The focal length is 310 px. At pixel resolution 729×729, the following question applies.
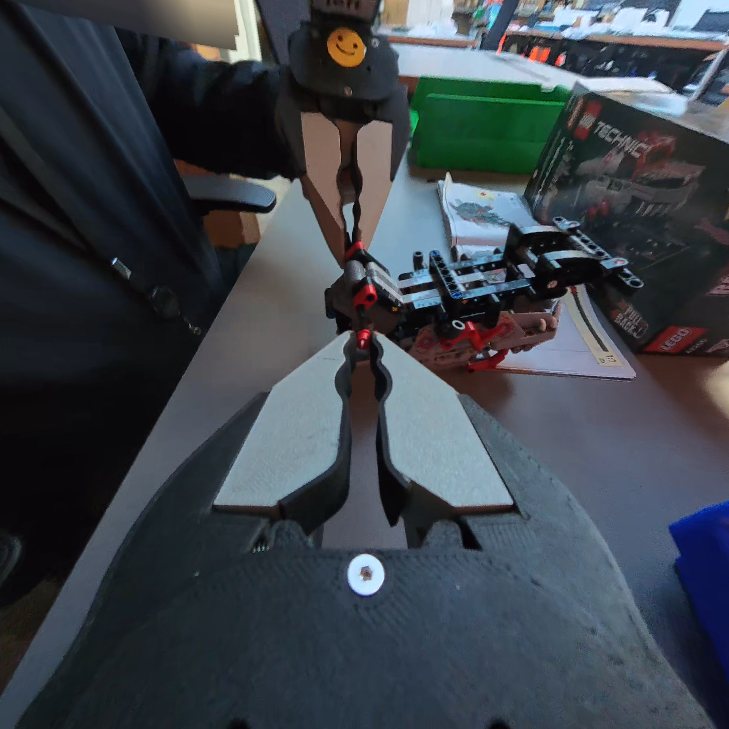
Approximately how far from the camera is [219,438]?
0.080m

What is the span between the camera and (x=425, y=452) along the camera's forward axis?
7.6 cm

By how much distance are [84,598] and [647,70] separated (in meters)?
4.133

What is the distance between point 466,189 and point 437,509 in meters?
0.538

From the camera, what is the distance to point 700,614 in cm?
13.8

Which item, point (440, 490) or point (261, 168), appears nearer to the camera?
point (440, 490)

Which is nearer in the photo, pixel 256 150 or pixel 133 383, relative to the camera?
pixel 133 383

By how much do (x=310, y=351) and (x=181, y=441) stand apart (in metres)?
0.112

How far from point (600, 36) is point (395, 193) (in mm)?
3498

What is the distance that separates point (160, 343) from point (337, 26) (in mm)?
271

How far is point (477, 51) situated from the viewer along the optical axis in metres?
1.523

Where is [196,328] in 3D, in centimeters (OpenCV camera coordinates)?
(-16.4, -3.5, 29.7)

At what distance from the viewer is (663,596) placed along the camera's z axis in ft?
0.511

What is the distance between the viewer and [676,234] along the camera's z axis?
235 mm

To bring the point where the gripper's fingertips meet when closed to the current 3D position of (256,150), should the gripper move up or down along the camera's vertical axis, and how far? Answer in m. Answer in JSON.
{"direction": "up", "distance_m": 0.217}

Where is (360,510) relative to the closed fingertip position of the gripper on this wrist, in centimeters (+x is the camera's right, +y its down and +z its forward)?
(-0.2, 9.8, 2.4)

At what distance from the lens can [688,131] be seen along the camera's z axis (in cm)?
23.1

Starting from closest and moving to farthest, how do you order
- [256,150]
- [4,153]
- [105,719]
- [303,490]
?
[105,719]
[303,490]
[4,153]
[256,150]

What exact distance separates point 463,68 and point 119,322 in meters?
1.261

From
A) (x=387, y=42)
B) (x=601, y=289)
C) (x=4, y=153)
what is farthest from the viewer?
(x=601, y=289)

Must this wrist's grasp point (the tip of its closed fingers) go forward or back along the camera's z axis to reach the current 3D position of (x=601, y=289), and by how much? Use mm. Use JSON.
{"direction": "forward", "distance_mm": 154}

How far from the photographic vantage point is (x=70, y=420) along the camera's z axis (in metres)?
0.229

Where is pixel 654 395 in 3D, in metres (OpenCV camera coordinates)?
(0.229, 0.024, 0.242)

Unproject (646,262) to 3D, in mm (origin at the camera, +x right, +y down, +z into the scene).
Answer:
(239, -86, 259)

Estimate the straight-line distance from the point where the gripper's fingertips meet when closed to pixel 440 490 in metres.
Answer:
0.097

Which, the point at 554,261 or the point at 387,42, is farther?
the point at 387,42

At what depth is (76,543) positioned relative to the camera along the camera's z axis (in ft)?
0.857
